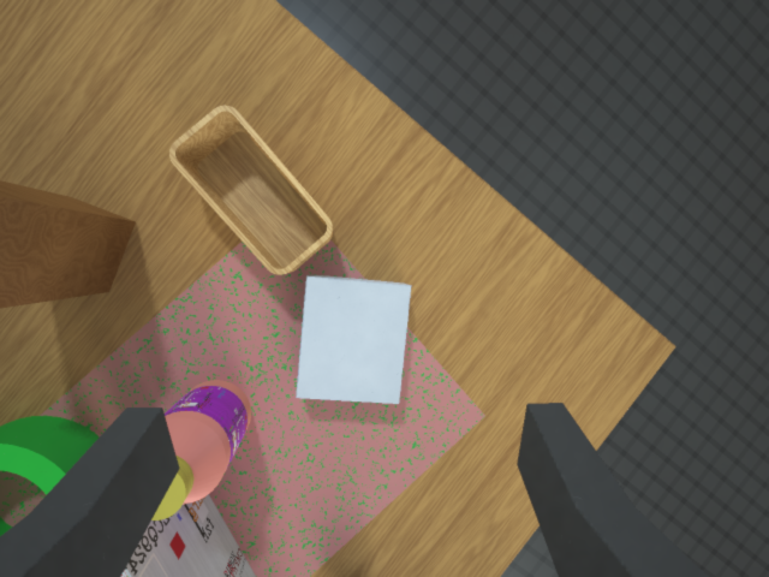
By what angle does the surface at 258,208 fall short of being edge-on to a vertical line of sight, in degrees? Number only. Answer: 90
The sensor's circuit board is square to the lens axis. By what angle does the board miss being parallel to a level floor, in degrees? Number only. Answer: 8
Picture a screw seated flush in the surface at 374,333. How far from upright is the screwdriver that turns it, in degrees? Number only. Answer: 0
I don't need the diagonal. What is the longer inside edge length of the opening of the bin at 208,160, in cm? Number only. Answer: 10
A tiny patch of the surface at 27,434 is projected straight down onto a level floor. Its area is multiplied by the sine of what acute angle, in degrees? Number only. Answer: 0
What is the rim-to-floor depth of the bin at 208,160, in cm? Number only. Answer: 4
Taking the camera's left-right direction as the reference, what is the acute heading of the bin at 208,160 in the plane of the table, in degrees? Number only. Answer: 49
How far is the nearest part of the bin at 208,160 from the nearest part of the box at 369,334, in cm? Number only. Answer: 1
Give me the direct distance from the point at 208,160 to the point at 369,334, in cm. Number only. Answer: 18
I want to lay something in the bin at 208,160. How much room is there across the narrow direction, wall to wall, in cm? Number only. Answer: 5
